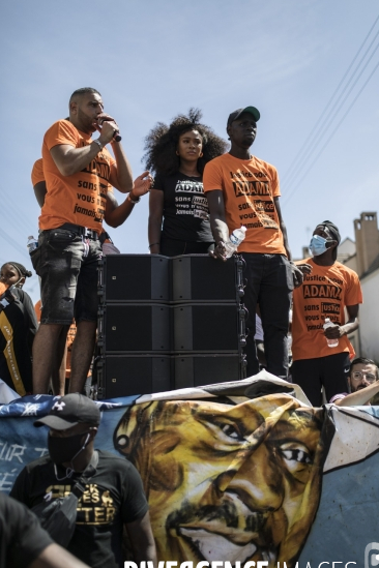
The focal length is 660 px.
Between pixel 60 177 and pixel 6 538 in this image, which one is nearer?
pixel 6 538

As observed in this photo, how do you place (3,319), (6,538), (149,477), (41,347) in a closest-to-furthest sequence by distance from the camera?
(6,538) → (149,477) → (41,347) → (3,319)

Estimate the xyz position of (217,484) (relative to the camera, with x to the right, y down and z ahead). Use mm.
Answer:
(156, 1102, 3646)

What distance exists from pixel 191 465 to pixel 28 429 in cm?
95

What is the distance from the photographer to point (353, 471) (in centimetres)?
378

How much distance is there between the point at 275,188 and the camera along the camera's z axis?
17.9 feet

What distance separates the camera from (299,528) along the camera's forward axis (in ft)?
12.0

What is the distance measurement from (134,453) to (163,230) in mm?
2246

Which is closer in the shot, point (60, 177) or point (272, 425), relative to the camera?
point (272, 425)

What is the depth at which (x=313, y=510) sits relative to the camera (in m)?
3.69

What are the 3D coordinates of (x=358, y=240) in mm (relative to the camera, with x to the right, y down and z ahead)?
(9550, -2455, 37477)

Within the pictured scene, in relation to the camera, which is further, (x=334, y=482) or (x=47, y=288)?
(x=47, y=288)

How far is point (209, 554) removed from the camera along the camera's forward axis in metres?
3.56

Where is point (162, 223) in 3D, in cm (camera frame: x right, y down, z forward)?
(-23, -50, 550)

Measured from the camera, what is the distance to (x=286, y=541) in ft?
11.9

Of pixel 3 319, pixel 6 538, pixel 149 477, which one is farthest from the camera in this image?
pixel 3 319

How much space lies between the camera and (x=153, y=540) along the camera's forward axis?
3313mm

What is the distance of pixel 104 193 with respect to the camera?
4.98 metres

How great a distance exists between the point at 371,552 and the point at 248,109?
3.41 metres

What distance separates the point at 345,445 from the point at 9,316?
9.41 feet

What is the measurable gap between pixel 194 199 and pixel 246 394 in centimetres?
203

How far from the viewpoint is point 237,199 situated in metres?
5.17

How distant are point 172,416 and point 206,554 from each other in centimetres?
76
